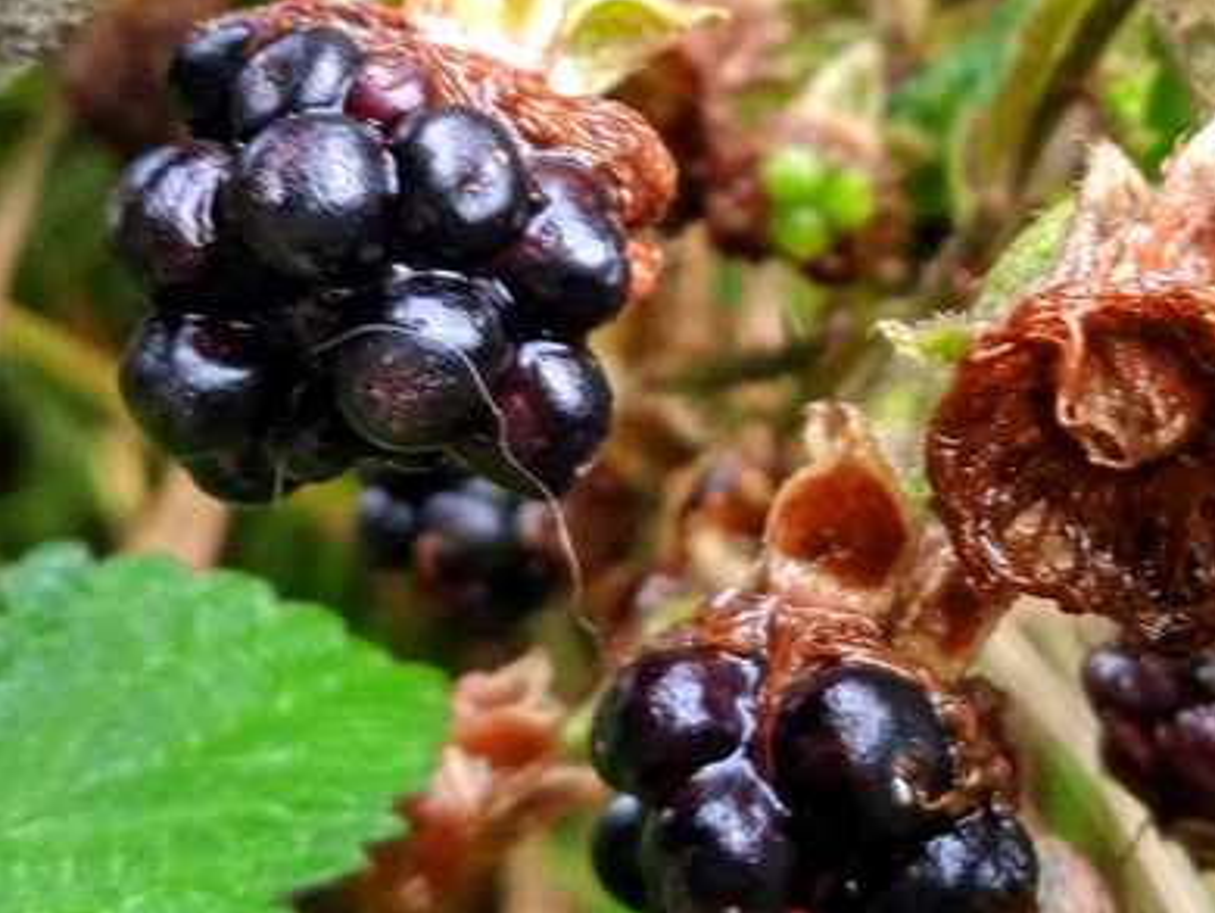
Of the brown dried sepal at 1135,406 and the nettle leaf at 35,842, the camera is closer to the brown dried sepal.
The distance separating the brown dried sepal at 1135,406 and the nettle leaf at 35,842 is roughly 4.8 centimetres.
